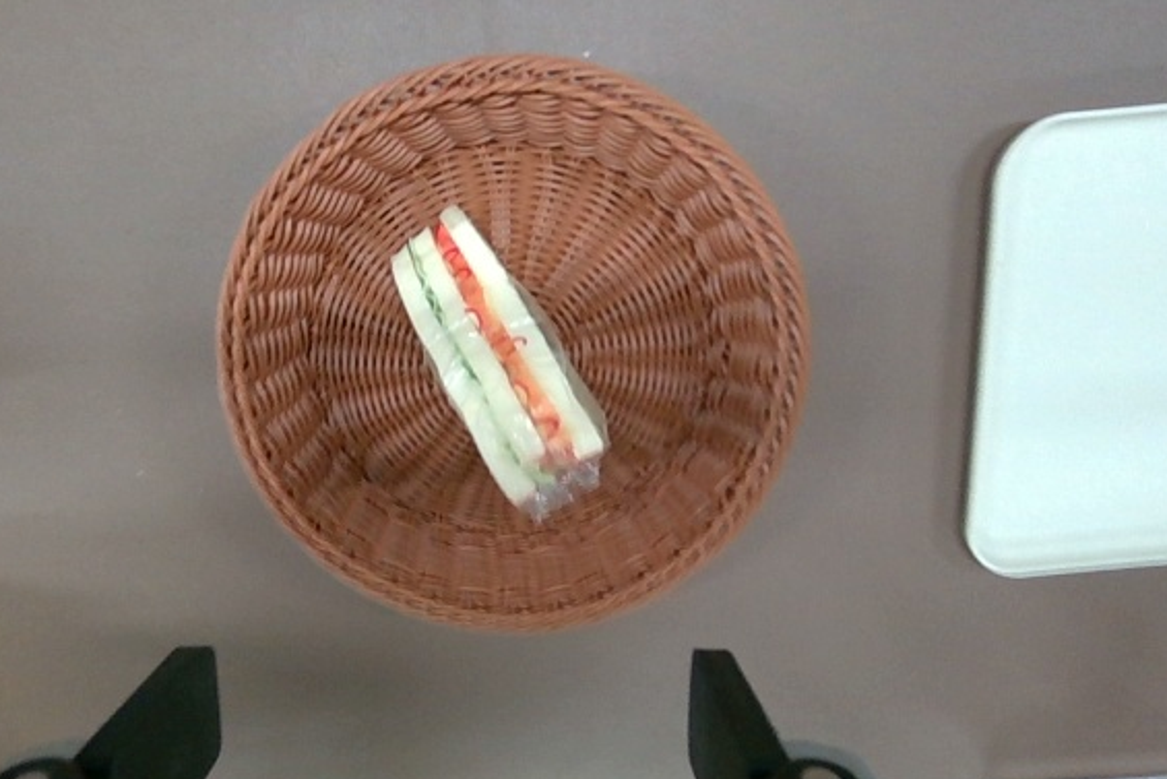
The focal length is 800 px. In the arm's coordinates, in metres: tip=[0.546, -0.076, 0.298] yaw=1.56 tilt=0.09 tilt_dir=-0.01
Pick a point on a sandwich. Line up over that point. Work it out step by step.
Sandwich: at (498, 391)
Spot straight below the gripper: (488, 412)
Gap right in the image ≈ 0.004 m
Gap up in the image ≈ 0.008 m
Image right, in the arm's axes = (cos(yaw), sin(yaw)) = (cos(1.56), sin(1.56)) = (0.011, 1.000)
Image up, in the arm's axes = (-sin(yaw), cos(yaw)) = (-1.000, 0.011)
Move = gap right * image right + gap up * image up = 0.004 * (0.011, 1.000) + 0.008 * (-1.000, 0.011) = (-0.008, 0.004) m
Target = tip + move = (0.546, -0.076) + (-0.008, 0.004) = (0.538, -0.072) m
Length of the move = sqrt((-0.008)^2 + 0.004^2) = 0.009 m
Lined up already (within 0.02 m)? 0.009 < 0.02, so yes
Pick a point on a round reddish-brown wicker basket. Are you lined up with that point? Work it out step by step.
Round reddish-brown wicker basket: at (279, 292)
Spot straight below the gripper: (488, 412)
Gap right in the image ≈ -0.106 m
Gap up in the image ≈ 0.045 m
Image right, in the arm's axes = (cos(yaw), sin(yaw)) = (cos(1.56), sin(1.56)) = (0.011, 1.000)
Image up, in the arm's axes = (-sin(yaw), cos(yaw)) = (-1.000, 0.011)
Move = gap right * image right + gap up * image up = -0.106 * (0.011, 1.000) + 0.045 * (-1.000, 0.011) = (-0.046, -0.106) m
Target = tip + move = (0.546, -0.076) + (-0.046, -0.106) = (0.500, -0.182) m
Length of the move = sqrt((-0.046)^2 + (-0.106)^2) = 0.116 m
Lined up (within 0.02 m)? 0.116 >= 0.02, so no
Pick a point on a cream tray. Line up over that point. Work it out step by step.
Cream tray: at (1083, 341)
Spot straight below the gripper: (488, 412)
Gap right in the image ≈ 0.334 m
Gap up in the image ≈ 0.006 m
Image right, in the arm's axes = (cos(yaw), sin(yaw)) = (cos(1.56), sin(1.56)) = (0.011, 1.000)
Image up, in the arm's axes = (-sin(yaw), cos(yaw)) = (-1.000, 0.011)
Move = gap right * image right + gap up * image up = 0.334 * (0.011, 1.000) + 0.006 * (-1.000, 0.011) = (-0.002, 0.334) m
Target = tip + move = (0.546, -0.076) + (-0.002, 0.334) = (0.544, 0.258) m
Length of the move = sqrt((-0.002)^2 + 0.334^2) = 0.334 m
Lined up already (within 0.02 m)? 0.334 >= 0.02, so no
